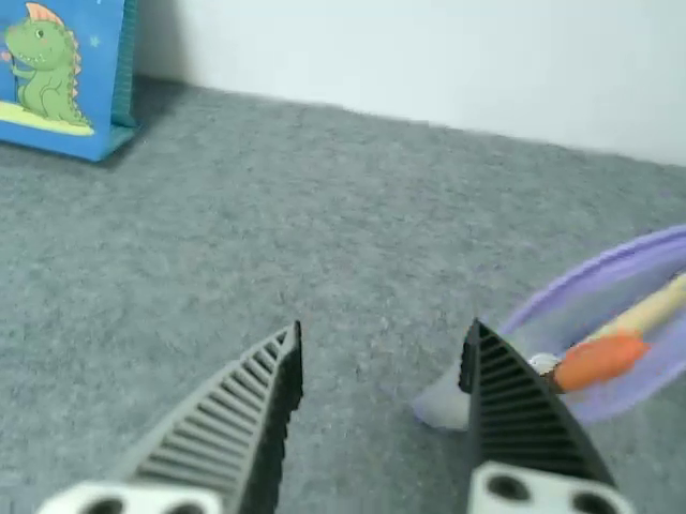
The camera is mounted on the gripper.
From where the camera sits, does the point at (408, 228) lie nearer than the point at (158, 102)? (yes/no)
Yes.

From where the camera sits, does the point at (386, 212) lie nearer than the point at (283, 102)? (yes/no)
Yes.

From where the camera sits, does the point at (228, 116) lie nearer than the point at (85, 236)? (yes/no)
No.

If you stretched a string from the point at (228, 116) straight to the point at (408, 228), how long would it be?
0.242 meters.

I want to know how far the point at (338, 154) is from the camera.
0.507 meters.

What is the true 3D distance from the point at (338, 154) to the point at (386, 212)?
0.093 meters.

